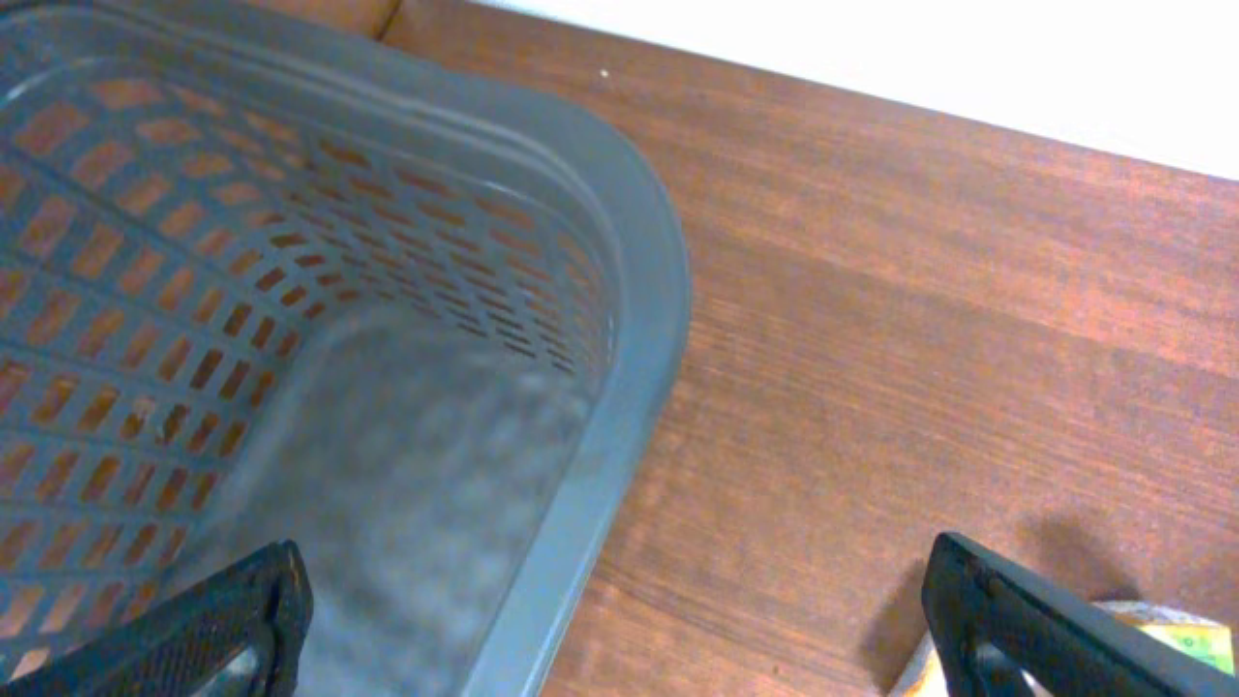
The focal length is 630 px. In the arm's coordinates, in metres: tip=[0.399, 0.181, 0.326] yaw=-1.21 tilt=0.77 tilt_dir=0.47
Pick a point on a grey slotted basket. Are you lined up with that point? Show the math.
Grey slotted basket: pixel (649, 308)
Where the gripper would land if lowered vertically: (671, 554)
Error right in the image: about 0.002 m
Error up in the image: about 0.061 m
Image right, in the arm's axes = (cos(yaw), sin(yaw)) = (cos(-1.21), sin(-1.21)) = (0.353, -0.936)
Image up, in the arm's axes = (-sin(yaw), cos(yaw)) = (0.936, 0.353)
Move = error right * image right + error up * image up = 0.002 * (0.353, -0.936) + 0.061 * (0.936, 0.353) = (0.058, 0.020) m
Goal = tip + move = (0.399, 0.181) + (0.058, 0.020) = (0.457, 0.201) m
Distance to move = sqrt(0.058^2 + 0.020^2) = 0.061 m
Lined up (within 0.02 m)? 0.061 >= 0.02, so no
